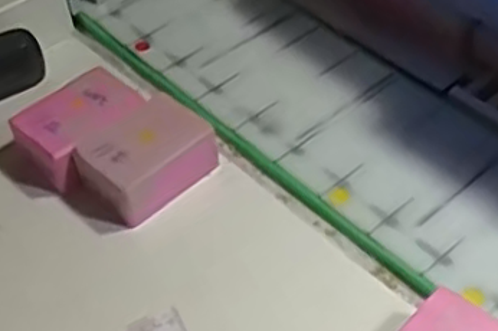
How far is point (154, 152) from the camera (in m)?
0.447
